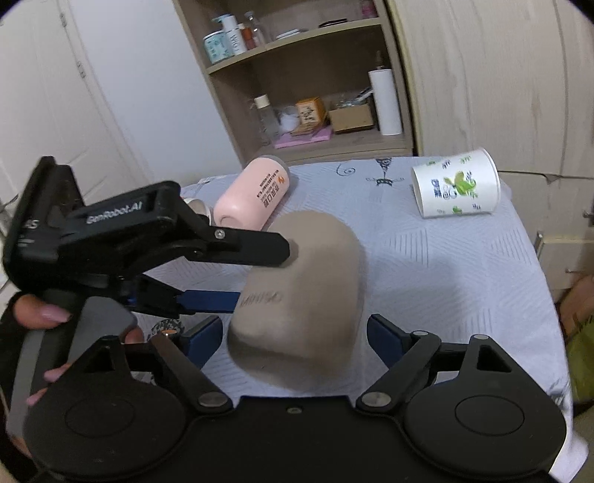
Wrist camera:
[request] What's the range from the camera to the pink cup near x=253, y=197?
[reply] In this image, the depth of the pink cup near x=253, y=197 is roughly 11.6 inches.
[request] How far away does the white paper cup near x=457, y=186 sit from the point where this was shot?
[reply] The distance between the lens and the white paper cup near x=457, y=186 is 8.5 inches.
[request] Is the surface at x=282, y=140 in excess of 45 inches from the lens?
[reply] No.
